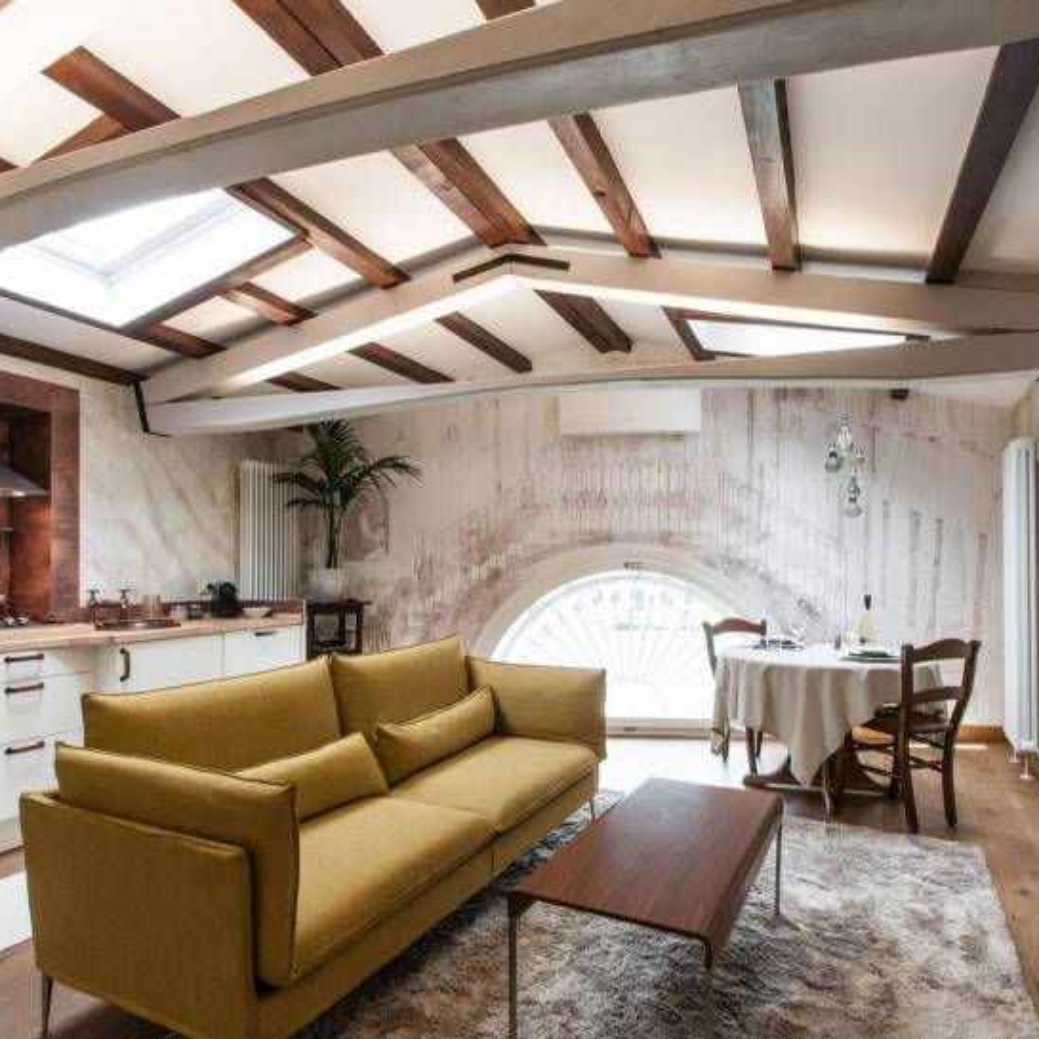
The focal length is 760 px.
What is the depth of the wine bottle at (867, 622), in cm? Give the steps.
Endpoints: (864, 594), (867, 644)
Real span ≈ 28.8 cm
Span in the image = √((867 − 864)² + (644 − 594)²) = 50 px
Distance from the camera = focal length × real span ÷ span in the image = 760 × 28.8 ÷ 50 = 437.8 cm
